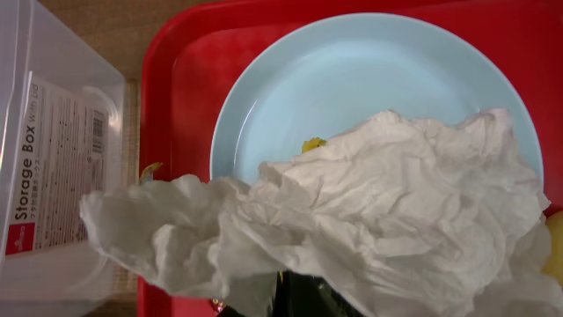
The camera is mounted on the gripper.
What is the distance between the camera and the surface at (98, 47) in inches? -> Around 8.7 in.
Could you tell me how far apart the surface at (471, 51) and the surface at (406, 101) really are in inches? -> Around 1.7 in.
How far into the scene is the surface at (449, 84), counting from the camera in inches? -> Around 7.0 in.
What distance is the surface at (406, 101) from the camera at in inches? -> Around 7.2 in.
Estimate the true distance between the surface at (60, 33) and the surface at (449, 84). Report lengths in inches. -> Around 8.8 in.
